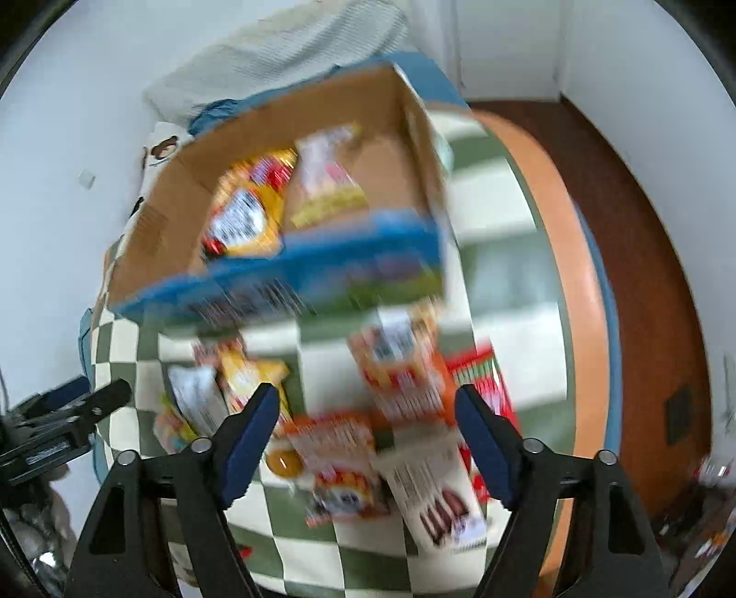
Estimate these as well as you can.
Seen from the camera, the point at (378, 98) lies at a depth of 234 mm.
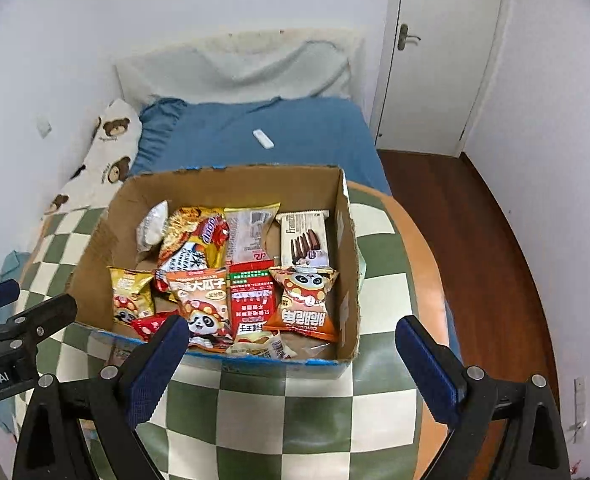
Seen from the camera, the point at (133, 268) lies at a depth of 358 mm.
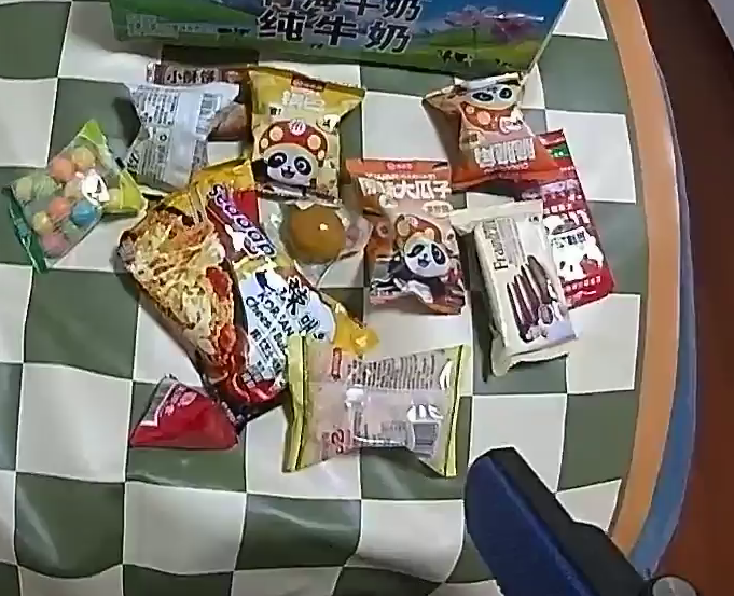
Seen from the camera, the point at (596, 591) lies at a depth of 83 mm.
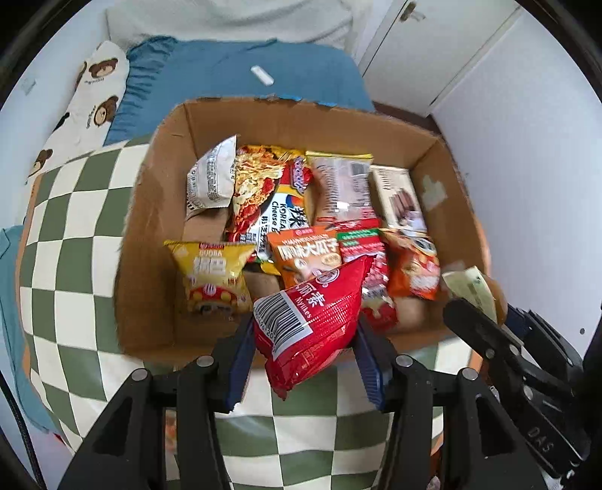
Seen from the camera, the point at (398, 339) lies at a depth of 223 mm.
